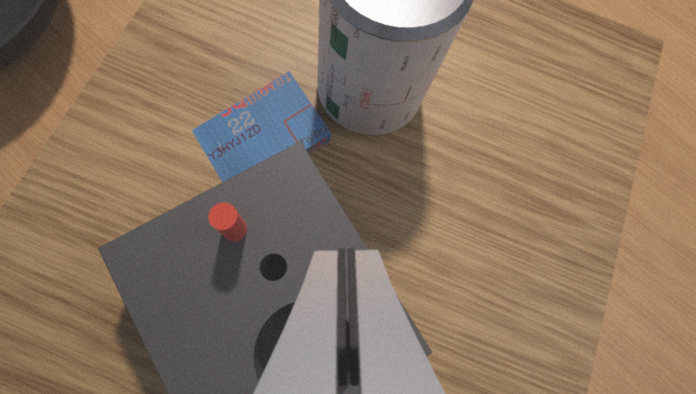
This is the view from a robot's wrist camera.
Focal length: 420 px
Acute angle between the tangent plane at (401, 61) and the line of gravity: 0 deg
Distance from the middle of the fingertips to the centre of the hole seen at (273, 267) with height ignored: 3.1 centimetres
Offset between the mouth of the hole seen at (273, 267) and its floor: 1.6 centimetres
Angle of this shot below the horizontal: 74 deg
